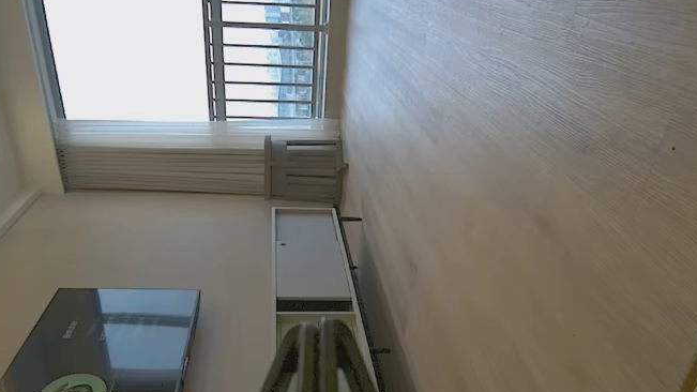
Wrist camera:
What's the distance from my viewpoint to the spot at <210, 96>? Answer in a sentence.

The z-distance from the camera to the spot at <210, 96> is 4.286 meters.

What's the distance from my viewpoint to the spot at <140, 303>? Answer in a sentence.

The z-distance from the camera to the spot at <140, 303> is 2.573 meters.

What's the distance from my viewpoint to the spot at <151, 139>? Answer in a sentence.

The z-distance from the camera to the spot at <151, 139> is 3.950 meters.

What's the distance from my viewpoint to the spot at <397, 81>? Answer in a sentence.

The z-distance from the camera to the spot at <397, 81> is 2.260 meters.

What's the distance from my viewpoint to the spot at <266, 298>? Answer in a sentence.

The z-distance from the camera to the spot at <266, 298> is 2.786 meters.

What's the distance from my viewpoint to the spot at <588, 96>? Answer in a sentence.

The z-distance from the camera to the spot at <588, 96> is 0.897 meters.

